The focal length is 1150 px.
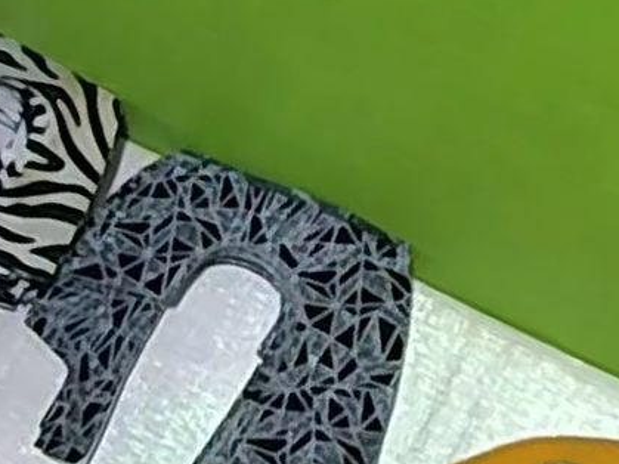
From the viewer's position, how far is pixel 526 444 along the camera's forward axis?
0.617 metres

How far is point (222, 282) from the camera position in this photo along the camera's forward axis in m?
0.668

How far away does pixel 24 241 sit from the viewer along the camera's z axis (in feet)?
2.057

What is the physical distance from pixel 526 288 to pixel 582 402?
0.219 ft

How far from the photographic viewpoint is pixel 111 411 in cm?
61.7

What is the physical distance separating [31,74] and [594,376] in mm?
360

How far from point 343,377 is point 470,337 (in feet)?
0.280

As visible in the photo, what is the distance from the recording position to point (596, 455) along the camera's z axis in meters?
0.617

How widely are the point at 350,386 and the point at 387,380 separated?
2.1cm

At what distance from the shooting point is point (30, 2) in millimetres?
651

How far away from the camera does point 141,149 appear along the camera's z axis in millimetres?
705

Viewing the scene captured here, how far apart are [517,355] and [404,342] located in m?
0.068

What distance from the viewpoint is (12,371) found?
0.631 meters

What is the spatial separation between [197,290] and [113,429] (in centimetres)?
9.5

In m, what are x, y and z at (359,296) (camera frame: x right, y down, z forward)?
(0.026, 0.034, 0.632)

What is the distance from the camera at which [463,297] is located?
66.6 cm

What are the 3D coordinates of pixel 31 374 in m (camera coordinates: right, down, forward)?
(-0.154, 0.079, 0.628)

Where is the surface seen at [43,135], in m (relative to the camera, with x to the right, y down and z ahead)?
(-0.153, -0.056, 0.653)
